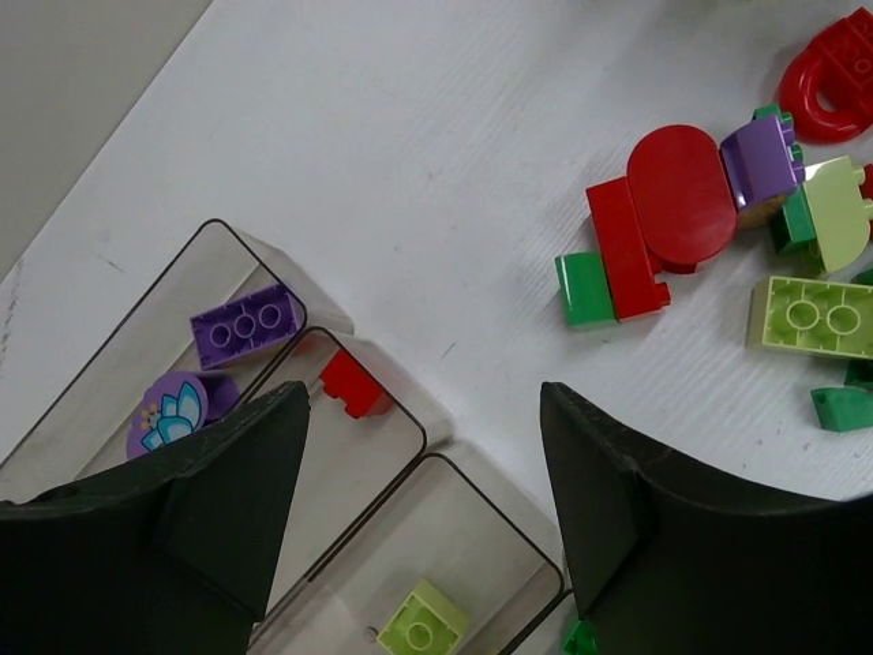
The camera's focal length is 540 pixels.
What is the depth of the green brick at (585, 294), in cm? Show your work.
Real size: about 3.1 cm
Opposite edges: (578, 254), (591, 322)
Size in pixels = sqrt((591 - 578)^2 + (322 - 254)^2) = 69 px
Depth = focal length * real size / size in pixels = 540 * 3.1 / 69 = 24.3 cm
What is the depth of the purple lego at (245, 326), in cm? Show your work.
Real size: about 3.1 cm
Opposite edges: (235, 300), (255, 352)
Size in pixels = sqrt((255 - 235)^2 + (352 - 300)^2) = 56 px
Depth = focal length * real size / size in pixels = 540 * 3.1 / 56 = 29.9 cm
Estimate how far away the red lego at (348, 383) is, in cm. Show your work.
Real size: about 3.5 cm
Opposite edges: (329, 364), (378, 414)
Size in pixels = sqrt((378 - 329)^2 + (414 - 364)^2) = 70 px
Depth = focal length * real size / size in pixels = 540 * 3.5 / 70 = 27.0 cm
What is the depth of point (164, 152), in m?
0.343
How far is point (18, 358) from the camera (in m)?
0.355
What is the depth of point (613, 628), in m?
0.087
